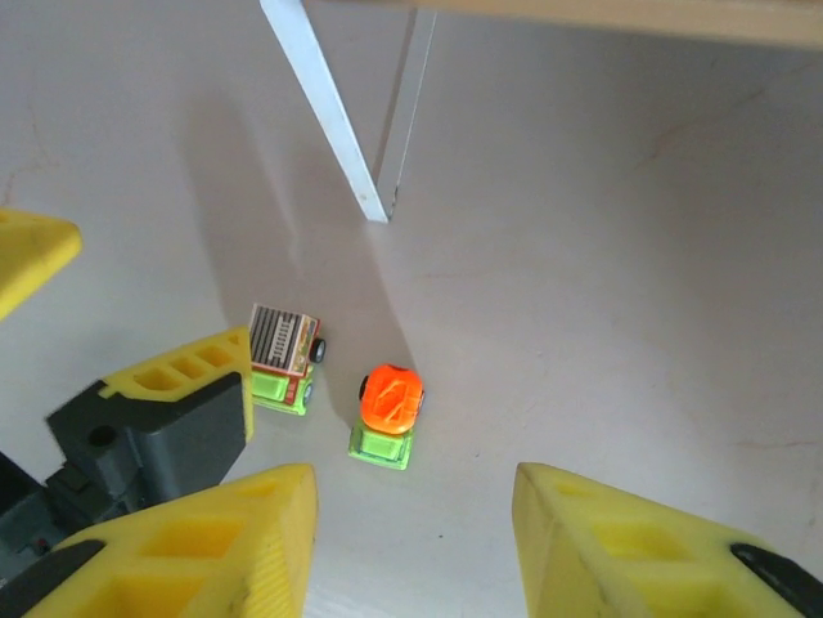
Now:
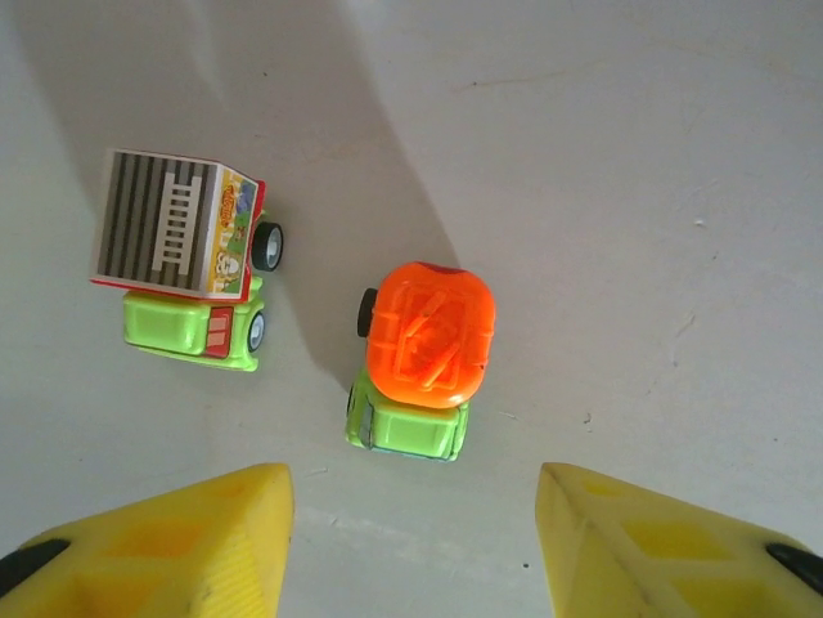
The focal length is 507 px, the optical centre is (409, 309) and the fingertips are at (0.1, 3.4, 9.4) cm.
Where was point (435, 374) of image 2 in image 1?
[390, 415]
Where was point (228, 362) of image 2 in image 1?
[292, 407]
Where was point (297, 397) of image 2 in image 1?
[324, 430]
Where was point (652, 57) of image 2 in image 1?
[520, 268]
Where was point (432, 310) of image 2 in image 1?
[391, 386]
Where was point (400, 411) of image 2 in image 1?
[374, 433]
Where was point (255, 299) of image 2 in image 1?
[308, 376]
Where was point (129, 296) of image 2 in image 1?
[253, 370]
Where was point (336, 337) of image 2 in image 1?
[347, 400]
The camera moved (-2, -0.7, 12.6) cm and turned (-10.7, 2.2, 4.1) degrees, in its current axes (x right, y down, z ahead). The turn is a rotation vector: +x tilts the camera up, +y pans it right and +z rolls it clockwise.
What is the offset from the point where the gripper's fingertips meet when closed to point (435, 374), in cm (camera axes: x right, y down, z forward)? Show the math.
Match in image 1: (390, 415)
Lens distortion: small
Without the rotation = (390, 415) rotated by (10.7, -2.2, -4.1) degrees = (375, 321)
Parallax in x = 375 − 435 = -60 px
Pixels from centre = 375 − 409 = -34 px
Depth = (focal length × move right − pixels from centre × move ahead) / parallax = (507 × (-2) − (-34) × 12.6) / (-60) = (-1014 − (-428.4)) / (-60) = -585.6 / (-60) = 9.8 cm
Right of the camera = (x − centre x) × depth / focal length = (435 − 409) × 9.8 / 507 = 0.5 cm
Down from the camera = (y − centre y) × depth / focal length = (374 − 309) × 9.8 / 507 = 1.3 cm
From the fingertips = (right, down, depth) − fingertips = (0.5, 1.3, 9.8) − (0.1, 3.4, 9.4) = (0.4, -2.1, 0.4) cm
Would closing now pinch that exact spot? maybe
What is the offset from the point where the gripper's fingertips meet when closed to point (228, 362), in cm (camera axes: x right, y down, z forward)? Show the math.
Match in image 1: (292, 407)
Lens distortion: small
Without the rotation = (292, 407) rotated by (10.7, -2.2, -4.1) degrees = (278, 320)
Parallax in x = 278 − 228 = 50 px
Pixels from centre = 278 − 409 = -131 px
Depth = (focal length × move right − pixels from centre × move ahead) / parallax = (507 × (-2) − (-131) × 12.6) / 50 = (-1014 − (-1650.6)) / 50 = 636.6 / 50 = 12.7 cm
Right of the camera = (x − centre x) × depth / focal length = (228 − 409) × 12.7 / 507 = -4.5 cm
Down from the camera = (y − centre y) × depth / focal length = (362 − 309) × 12.7 / 507 = 1.3 cm
From the fingertips = (right, down, depth) − fingertips = (-4.5, 1.3, 12.7) − (0.1, 3.4, 9.4) = (-4.6, -2.1, 3.3) cm
Would closing now pinch that exact spot? no
